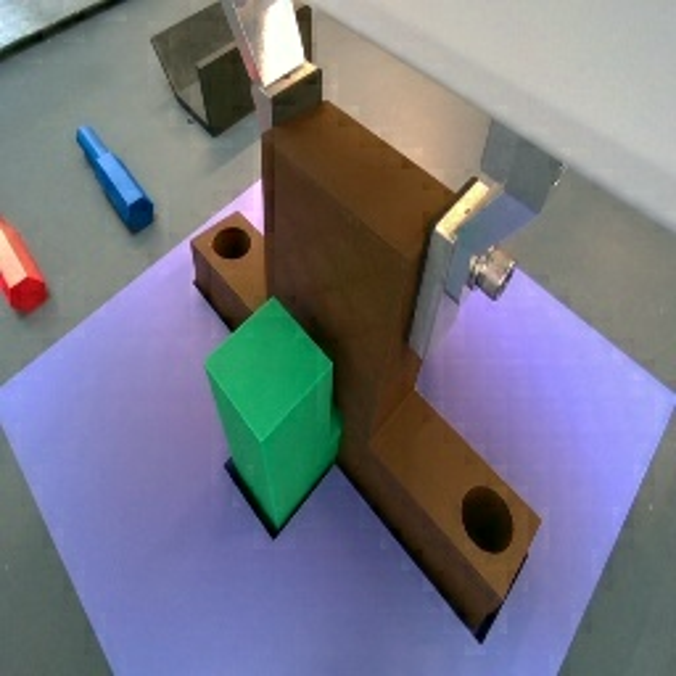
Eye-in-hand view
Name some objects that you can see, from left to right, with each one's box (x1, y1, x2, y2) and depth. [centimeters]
1. purple square board: [0, 240, 673, 676], 18.4 cm
2. blue plastic peg: [77, 127, 153, 232], 30.6 cm
3. green rectangular block: [206, 298, 341, 528], 12.9 cm

